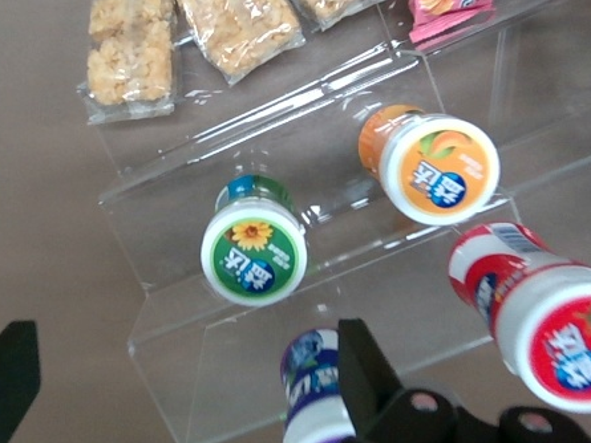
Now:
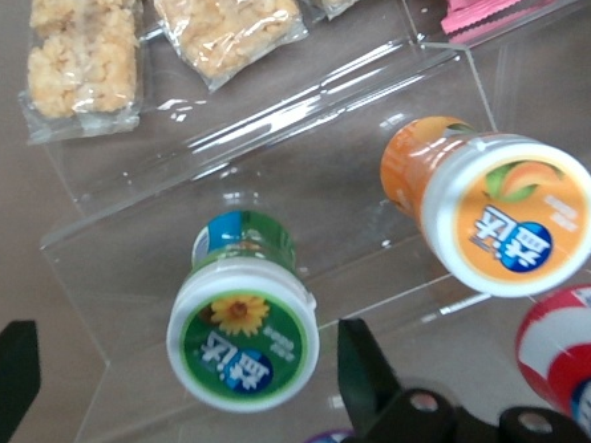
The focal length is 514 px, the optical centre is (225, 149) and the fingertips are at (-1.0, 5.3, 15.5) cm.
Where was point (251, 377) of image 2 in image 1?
[259, 280]
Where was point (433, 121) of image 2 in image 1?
[397, 107]
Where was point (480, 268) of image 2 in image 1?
[417, 205]
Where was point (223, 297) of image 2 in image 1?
[240, 223]
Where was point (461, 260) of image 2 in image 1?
[404, 199]
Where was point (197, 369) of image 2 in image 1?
[221, 274]
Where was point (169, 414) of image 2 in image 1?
[197, 318]
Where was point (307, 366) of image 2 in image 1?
[298, 273]
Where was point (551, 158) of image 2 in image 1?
[465, 129]
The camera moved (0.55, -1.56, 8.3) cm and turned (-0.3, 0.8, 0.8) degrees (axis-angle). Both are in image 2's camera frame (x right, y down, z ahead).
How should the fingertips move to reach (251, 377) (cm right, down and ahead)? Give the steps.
In image 1: (259, 280)
Lens distortion: small
Without the rotation = (259, 280) rotated by (0.3, -0.8, -0.8) degrees = (254, 277)
Shift in y = 277 − 377 = -100 px
Pixels from centre = 277 − 149 = 128 px
Depth = (focal length × move down − pixels from centre × move ahead) / shift = (514 × (-1.56) − 128 × 8.3) / (-100) = (-801.84 − 1062.4) / (-100) = -1864.24 / (-100) = 18.6 cm
Right of the camera = (x − centre x) × depth / focal length = (251 − 225) × 18.6 / 514 = 0.9 cm
Down from the camera = (y − centre y) × depth / focal length = (377 − 149) × 18.6 / 514 = 8.3 cm
Offset = (right, down, depth) − fingertips = (0.9, 8.3, 18.6) − (-1.0, 5.3, 15.5) = (1.9, 3.0, 3.1) cm
Would the fingertips close on that exact spot? no
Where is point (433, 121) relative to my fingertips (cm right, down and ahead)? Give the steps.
In image 1: (397, 107)
Lens distortion: small
Without the rotation = (397, 107) rotated by (0.3, -0.8, -0.8) degrees = (389, 102)
Shift in x = 389 − 433 = -44 px
Pixels from centre = 389 − 225 = 164 px
Depth = (focal length × move right − pixels from centre × move ahead) / shift = (514 × 0.55 − 164 × 8.3) / (-44) = (282.7 − 1361.2) / (-44) = -1078.5 / (-44) = 24.5 cm
Right of the camera = (x − centre x) × depth / focal length = (433 − 225) × 24.5 / 514 = 9.9 cm
Down from the camera = (y − centre y) × depth / focal length = (121 − 149) × 24.5 / 514 = -1.3 cm
Offset = (right, down, depth) − fingertips = (9.9, -1.3, 24.5) − (-1.0, 5.3, 15.5) = (10.9, -6.6, 9.0) cm
Would the fingertips close on that exact spot? no
